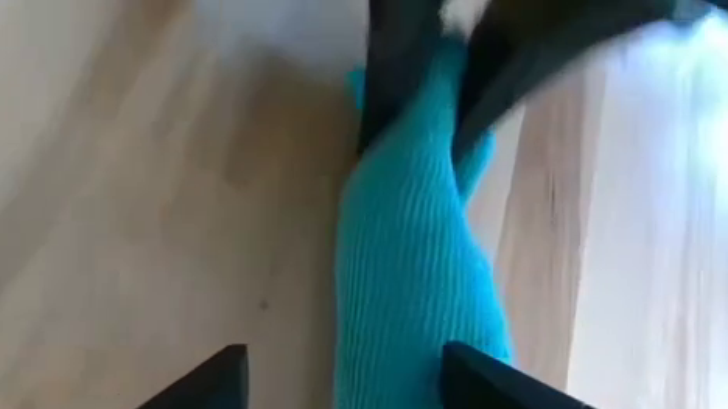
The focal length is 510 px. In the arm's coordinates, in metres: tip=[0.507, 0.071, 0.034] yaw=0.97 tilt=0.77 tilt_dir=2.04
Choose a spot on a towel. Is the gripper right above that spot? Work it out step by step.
Towel: pixel (403, 355)
Where the gripper would land: (280, 379)
Error right in the picture ≈ 0.014 m
Error up in the picture ≈ 0.002 m
Picture right, in the arm's axes = (cos(yaw), sin(yaw)) = (cos(0.97), sin(0.97)) = (0.565, 0.825)
Picture up, in the arm's axes = (-sin(yaw), cos(yaw)) = (-0.825, 0.565)
Move = error right × picture right + error up × picture up = 0.014 × (0.565, 0.825) + 0.002 × (-0.825, 0.565) = (0.006, 0.013) m
Goal = tip + move = (0.507, 0.071) + (0.006, 0.013) = (0.513, 0.084) m
Distance to move = √(0.006² + 0.013²) = 0.014 m
Lined up (within 0.02 m)? 0.014 < 0.02, so yes
